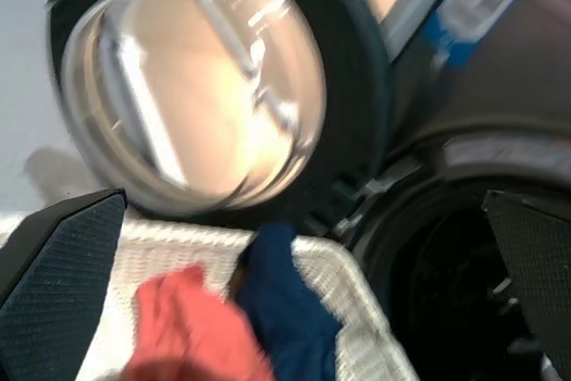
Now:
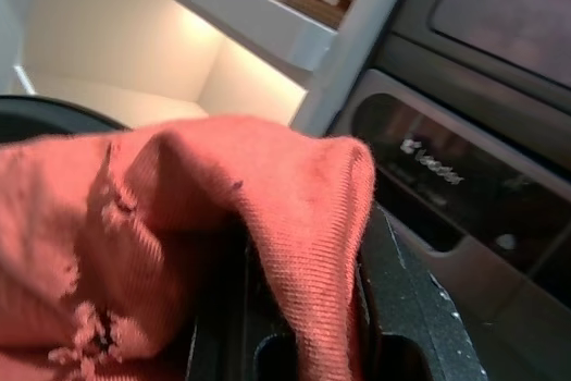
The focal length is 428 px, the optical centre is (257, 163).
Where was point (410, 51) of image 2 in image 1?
out of view
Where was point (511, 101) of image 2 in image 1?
out of view
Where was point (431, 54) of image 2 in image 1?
out of view
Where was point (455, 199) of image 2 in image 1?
out of view
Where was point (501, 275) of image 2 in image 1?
out of view
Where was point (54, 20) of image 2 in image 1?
out of view
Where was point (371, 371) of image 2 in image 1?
on the gripper
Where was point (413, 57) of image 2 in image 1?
out of view
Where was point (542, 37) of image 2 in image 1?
out of view
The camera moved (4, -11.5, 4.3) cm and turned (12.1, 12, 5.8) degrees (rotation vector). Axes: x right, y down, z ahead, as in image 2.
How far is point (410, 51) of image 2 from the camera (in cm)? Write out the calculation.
In image 1: out of view, so can't triangulate
Estimated depth ≈ 33.4 cm
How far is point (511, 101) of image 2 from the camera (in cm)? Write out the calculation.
In image 1: out of view, so can't triangulate
Estimated depth ≈ 28.2 cm
